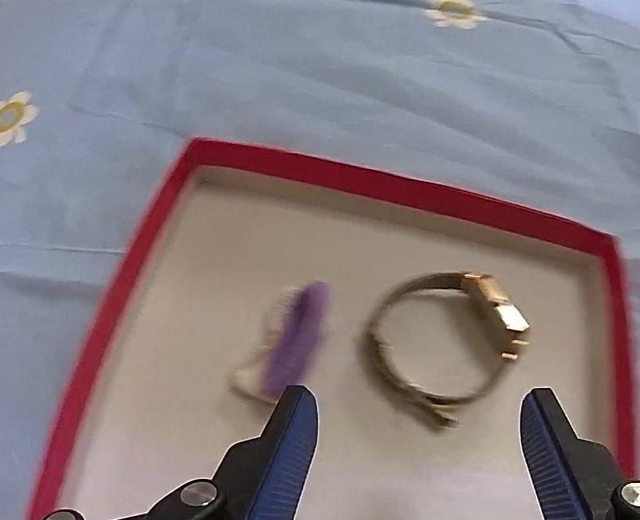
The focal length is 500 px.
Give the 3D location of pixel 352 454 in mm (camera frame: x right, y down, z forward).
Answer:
(10, 74, 179)

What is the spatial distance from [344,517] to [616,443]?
0.11 meters

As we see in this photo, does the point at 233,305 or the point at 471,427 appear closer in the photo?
the point at 471,427

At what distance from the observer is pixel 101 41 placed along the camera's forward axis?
11.74 inches

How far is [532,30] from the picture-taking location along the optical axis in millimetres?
325

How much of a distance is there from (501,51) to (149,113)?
23.4 centimetres

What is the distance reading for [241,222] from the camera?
231mm

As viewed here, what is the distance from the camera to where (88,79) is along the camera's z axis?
27.9 centimetres

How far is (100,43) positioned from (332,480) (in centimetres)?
30.6

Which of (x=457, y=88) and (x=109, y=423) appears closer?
(x=109, y=423)

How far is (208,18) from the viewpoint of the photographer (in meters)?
0.31

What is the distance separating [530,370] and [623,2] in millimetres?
407

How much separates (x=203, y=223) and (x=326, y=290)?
0.07 m

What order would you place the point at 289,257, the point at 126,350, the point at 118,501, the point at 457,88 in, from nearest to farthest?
the point at 118,501
the point at 126,350
the point at 289,257
the point at 457,88

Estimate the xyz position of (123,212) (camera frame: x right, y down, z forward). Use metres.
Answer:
(-0.098, -0.023, 0.233)

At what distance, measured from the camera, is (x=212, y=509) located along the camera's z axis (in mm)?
75

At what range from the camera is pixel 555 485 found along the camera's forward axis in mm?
80

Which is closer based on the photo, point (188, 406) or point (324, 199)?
point (188, 406)

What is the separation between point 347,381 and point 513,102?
0.20m

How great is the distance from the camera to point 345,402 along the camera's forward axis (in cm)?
19.0

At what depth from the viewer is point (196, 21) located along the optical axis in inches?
12.16

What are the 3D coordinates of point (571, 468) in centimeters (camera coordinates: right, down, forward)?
(4.5, 3.9, 7.7)

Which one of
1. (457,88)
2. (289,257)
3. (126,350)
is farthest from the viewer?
(457,88)
